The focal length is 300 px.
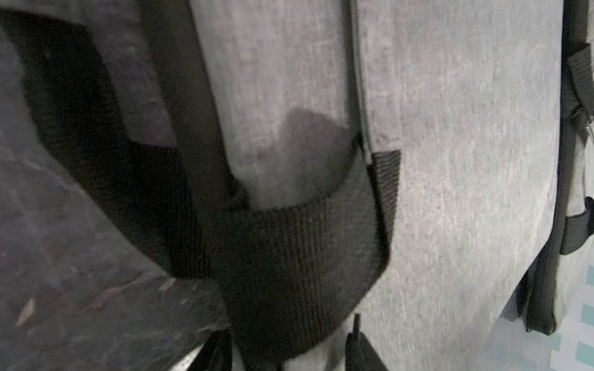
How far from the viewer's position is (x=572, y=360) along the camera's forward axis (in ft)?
1.735

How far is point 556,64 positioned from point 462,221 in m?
0.178

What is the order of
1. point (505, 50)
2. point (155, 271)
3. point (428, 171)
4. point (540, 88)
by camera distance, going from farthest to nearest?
point (540, 88) → point (505, 50) → point (428, 171) → point (155, 271)

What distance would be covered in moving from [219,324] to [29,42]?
9.1 centimetres

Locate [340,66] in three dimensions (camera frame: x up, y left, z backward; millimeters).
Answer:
(29, -11, -78)

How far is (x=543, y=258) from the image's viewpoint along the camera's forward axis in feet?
1.029

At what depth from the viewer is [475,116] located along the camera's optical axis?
0.448ft

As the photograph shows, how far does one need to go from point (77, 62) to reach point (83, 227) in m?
0.038

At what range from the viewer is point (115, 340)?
82 mm

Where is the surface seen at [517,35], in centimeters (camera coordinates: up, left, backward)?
(7.4, -11.6, -16.1)

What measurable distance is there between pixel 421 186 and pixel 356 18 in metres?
0.064

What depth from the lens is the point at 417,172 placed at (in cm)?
11.0

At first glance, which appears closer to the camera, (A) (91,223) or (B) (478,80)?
(A) (91,223)

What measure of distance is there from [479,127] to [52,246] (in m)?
0.166

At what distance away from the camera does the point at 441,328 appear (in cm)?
14.7

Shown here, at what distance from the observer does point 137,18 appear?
2.92 inches

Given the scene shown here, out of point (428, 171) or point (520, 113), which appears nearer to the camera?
point (428, 171)

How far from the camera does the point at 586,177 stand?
0.981 ft

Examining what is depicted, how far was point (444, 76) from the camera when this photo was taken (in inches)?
4.44

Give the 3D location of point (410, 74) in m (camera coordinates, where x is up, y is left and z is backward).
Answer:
(0.034, -0.037, -0.097)

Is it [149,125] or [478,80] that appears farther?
[478,80]

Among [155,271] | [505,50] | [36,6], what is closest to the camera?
[36,6]

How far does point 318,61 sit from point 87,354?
9.5cm
